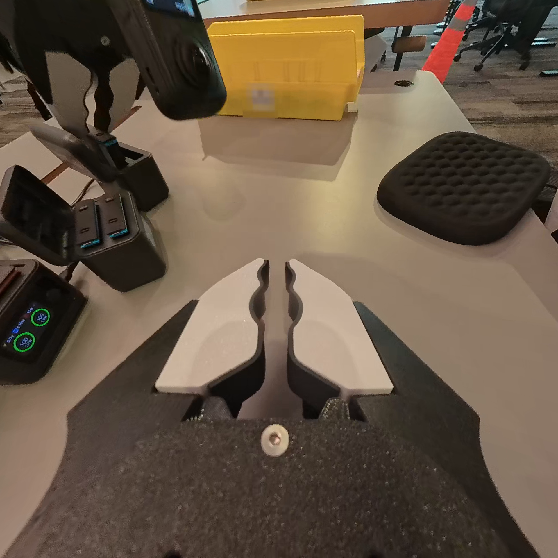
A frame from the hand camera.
does point <2, 15> sit further than 10 cm away from the lens
Answer yes or no.
yes
does point <61, 162> sit further than 20 cm away from the lens
Answer yes or no.
yes
does point <62, 447> sit further than 10 cm away from the lens
Answer yes or no.
yes
does point <235, 241> sit further than 10 cm away from the lens
Answer yes or no.
yes
does point <38, 389> sit further than 36 cm away from the lens
Answer yes or no.
no
